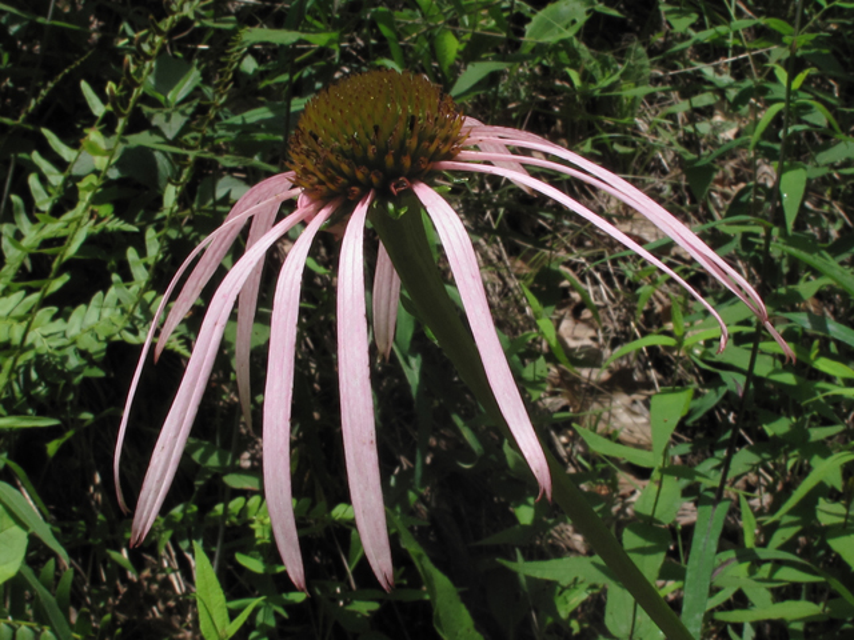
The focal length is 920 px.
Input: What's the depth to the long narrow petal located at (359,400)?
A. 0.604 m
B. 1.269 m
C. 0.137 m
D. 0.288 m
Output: C
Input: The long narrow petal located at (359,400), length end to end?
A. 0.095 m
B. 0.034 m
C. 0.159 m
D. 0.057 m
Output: D
